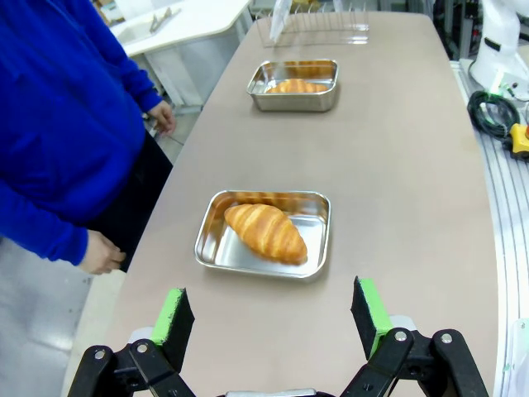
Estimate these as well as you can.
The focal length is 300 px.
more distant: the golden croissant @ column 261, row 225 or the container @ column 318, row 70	container
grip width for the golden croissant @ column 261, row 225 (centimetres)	6.8
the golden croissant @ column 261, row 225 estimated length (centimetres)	12.2
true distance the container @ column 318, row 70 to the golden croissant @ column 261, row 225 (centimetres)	39.8
